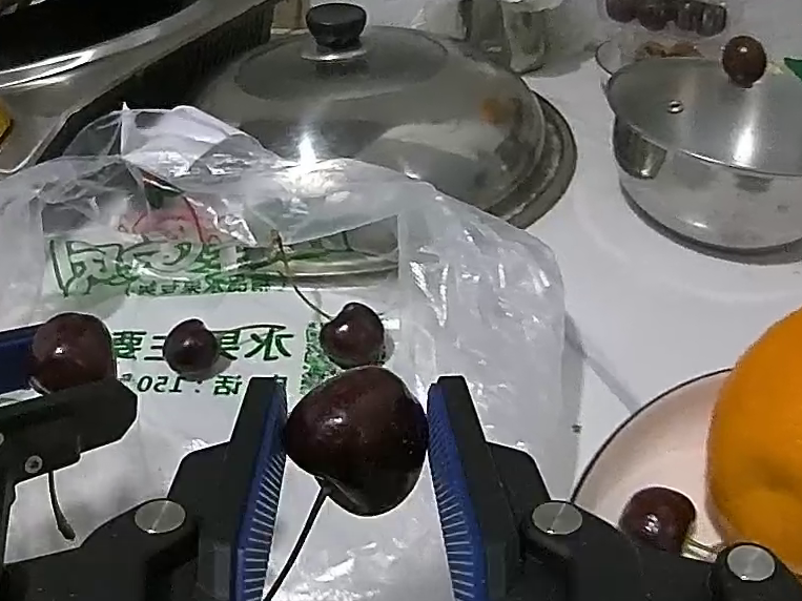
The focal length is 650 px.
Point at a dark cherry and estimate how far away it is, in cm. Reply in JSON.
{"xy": [354, 431], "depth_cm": 10.9}
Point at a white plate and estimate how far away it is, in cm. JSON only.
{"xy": [658, 446], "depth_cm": 21.4}
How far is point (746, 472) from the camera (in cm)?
16.0
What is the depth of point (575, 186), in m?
0.409
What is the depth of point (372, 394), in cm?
11.4
